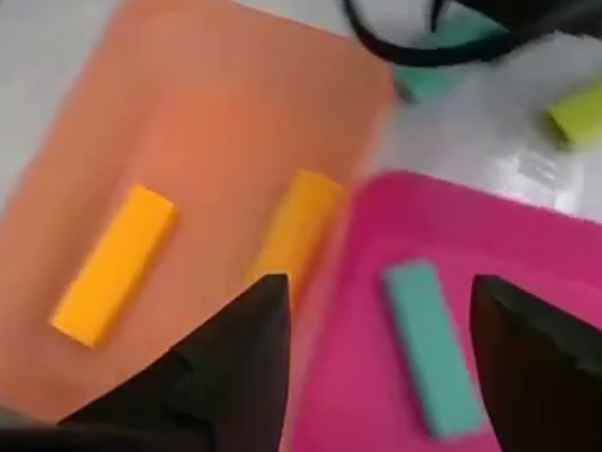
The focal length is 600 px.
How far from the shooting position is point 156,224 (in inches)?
11.52

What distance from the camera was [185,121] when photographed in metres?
0.327

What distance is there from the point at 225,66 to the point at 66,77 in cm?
9.6

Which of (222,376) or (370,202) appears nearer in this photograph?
(222,376)

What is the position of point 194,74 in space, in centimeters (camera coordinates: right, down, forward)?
(-5.9, -8.5, 33.1)

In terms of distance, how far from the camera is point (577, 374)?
6.9cm

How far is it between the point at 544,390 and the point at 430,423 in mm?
201

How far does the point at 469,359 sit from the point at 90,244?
0.196m

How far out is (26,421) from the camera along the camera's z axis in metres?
0.222

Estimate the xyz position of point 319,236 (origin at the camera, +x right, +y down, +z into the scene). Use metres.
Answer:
(0.009, 0.005, 0.285)

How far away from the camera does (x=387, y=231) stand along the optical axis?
0.296 meters

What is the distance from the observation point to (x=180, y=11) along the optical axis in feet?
0.967

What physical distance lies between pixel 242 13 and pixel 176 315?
0.150 m

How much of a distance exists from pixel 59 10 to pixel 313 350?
25.4 cm

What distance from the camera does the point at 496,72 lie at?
1.088 ft

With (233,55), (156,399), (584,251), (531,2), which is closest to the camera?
(156,399)

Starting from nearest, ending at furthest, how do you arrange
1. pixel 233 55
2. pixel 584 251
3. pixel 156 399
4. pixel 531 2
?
1. pixel 156 399
2. pixel 531 2
3. pixel 584 251
4. pixel 233 55

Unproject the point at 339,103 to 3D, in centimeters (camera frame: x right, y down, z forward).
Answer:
(2.0, -6.5, 31.1)

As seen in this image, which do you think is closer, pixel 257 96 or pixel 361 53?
pixel 361 53

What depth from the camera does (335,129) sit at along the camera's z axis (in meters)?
0.322

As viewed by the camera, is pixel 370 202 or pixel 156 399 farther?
pixel 370 202

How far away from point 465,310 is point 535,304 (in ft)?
0.688

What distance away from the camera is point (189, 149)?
1.055 feet
